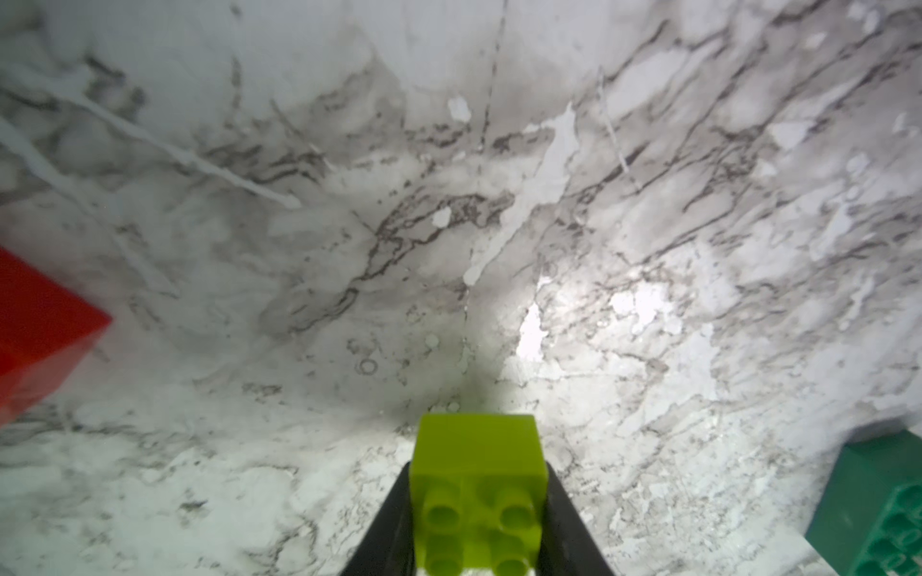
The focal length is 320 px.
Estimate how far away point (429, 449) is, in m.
0.079
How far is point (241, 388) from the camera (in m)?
0.092
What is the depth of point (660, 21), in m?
0.069
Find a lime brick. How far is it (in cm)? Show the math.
Location: (478, 469)
Endpoints: (410, 495), (546, 495)
Apparent size = 546 - 410 = 136 px
Actual size ≈ 3.2 cm
Depth = focal length * actual size / apparent size = 320 * 3.2 / 136 = 7.5 cm
